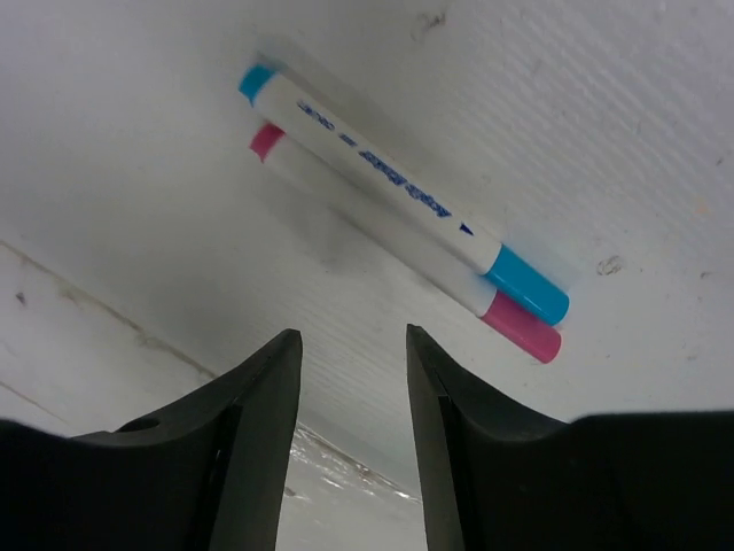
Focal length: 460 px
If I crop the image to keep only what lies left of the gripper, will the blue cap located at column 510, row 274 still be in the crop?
No.
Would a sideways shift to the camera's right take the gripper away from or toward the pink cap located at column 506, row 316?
Toward.
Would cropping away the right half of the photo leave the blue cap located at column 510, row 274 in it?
No.
